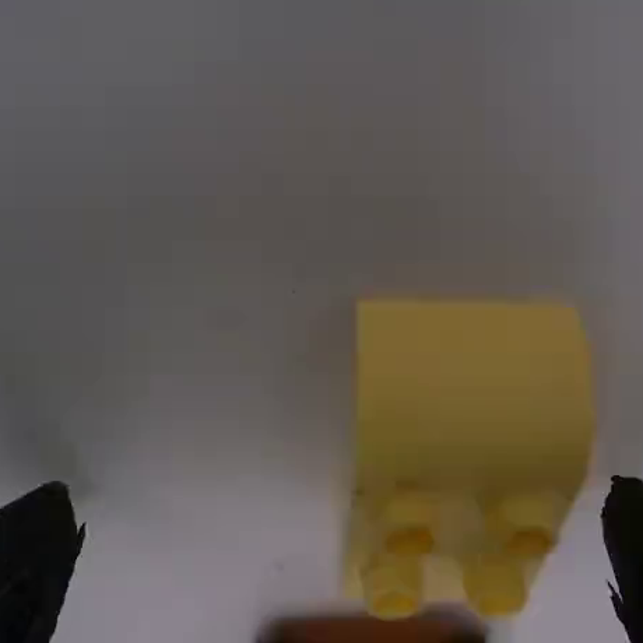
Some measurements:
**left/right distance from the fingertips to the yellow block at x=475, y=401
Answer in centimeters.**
Right 1.9 cm

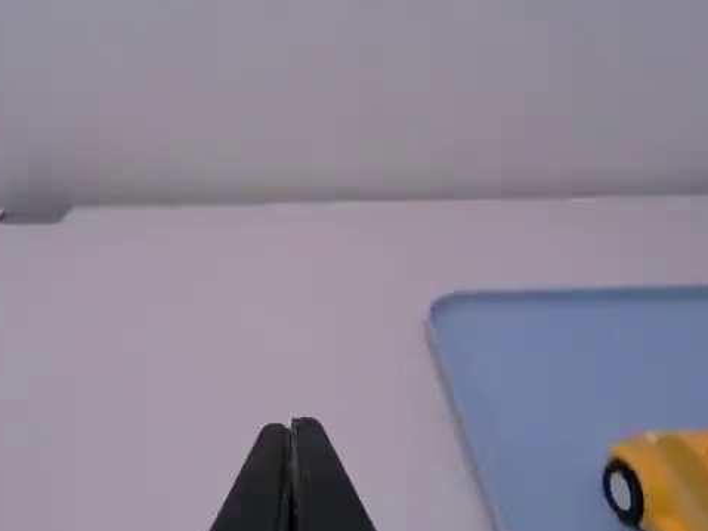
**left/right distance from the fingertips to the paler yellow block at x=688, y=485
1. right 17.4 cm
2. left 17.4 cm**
1

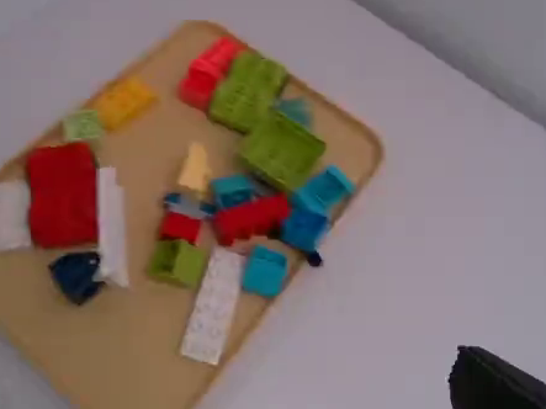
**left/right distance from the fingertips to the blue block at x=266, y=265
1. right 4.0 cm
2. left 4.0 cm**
1

